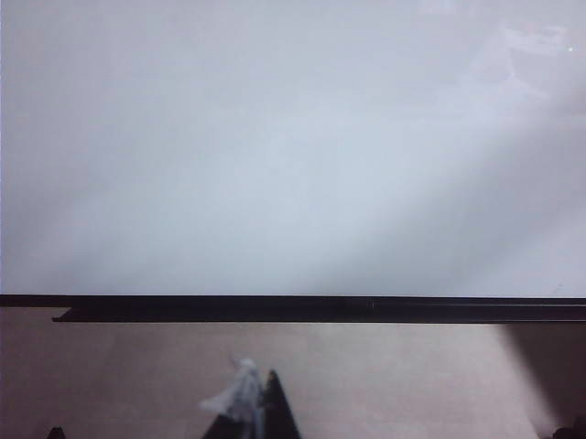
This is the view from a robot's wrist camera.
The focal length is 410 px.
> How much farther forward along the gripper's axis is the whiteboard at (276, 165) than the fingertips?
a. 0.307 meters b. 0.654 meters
a
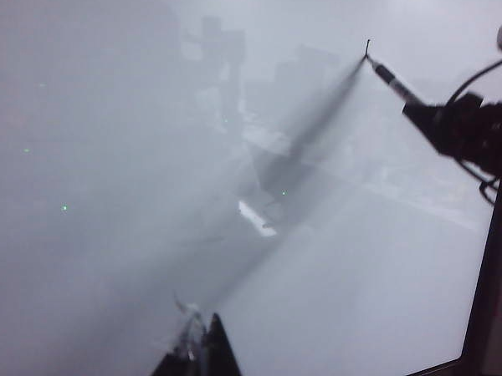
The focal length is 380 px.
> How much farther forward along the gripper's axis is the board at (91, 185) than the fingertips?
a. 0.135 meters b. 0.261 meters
b
